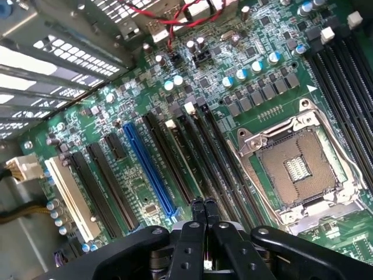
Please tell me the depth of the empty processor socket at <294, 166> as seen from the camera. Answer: Looks like 7.6 inches.
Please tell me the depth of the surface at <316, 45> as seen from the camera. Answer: Looks like 6.6 inches.
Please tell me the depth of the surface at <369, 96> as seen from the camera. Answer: Looks like 7.1 inches.
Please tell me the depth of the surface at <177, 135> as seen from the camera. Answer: Looks like 7.7 inches.
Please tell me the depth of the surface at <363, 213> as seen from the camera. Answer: Looks like 7.4 inches.
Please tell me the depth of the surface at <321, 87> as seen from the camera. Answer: Looks like 7.2 inches.
